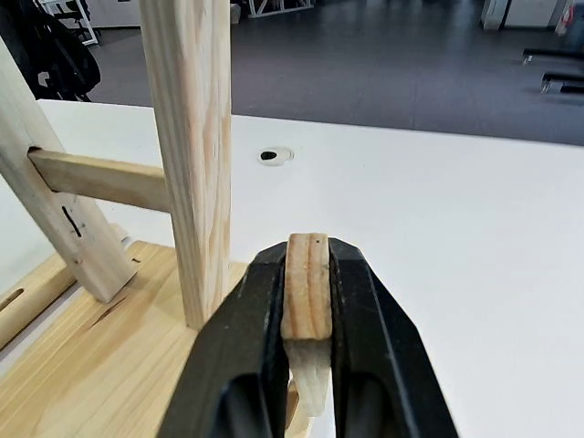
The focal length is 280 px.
What distance separates pixel (88, 353) from the camera?
A: 2.4cm
B: 21.6cm
C: 10.3cm
D: 4.9cm
B
Which is nearer in depth, pixel (34, 210) or pixel (283, 259)?
A: pixel (34, 210)
B: pixel (283, 259)
B
If I'm looking through this camera, how far away is pixel (79, 391)?
A: 82.7cm
B: 40.2cm
C: 19.5cm
D: 170.4cm
C
Need depth of pixel (313, 328) from the camera.
A: 9.2cm
B: 6.6cm
B
is pixel (66, 371) further away than 10cm from cam
A: No
B: Yes
B
Along the viewing direction, how far away is pixel (56, 144)?
A: 19.1cm
B: 4.4cm
C: 9.2cm
A
